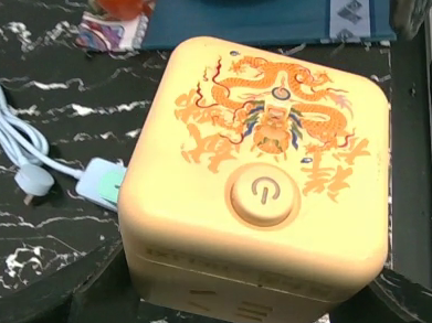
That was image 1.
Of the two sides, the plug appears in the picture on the left.
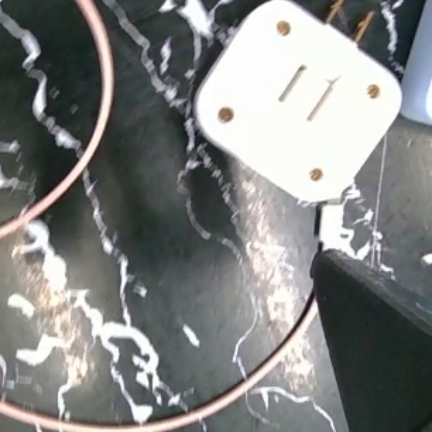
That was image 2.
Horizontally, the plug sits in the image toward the right.
